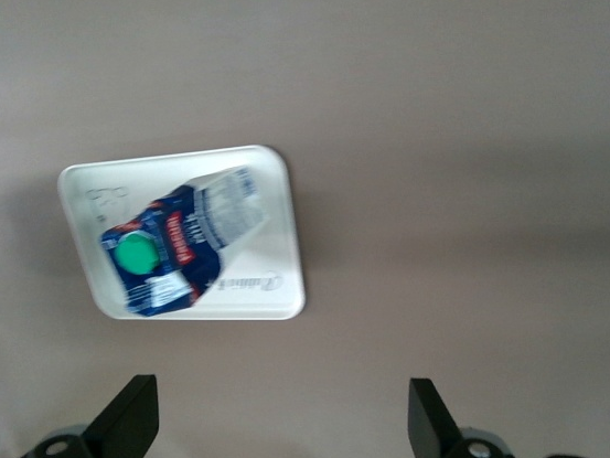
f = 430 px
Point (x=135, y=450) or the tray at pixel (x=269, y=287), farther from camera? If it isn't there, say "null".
The tray at pixel (x=269, y=287).
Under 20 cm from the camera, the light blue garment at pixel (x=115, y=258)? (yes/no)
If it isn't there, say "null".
null
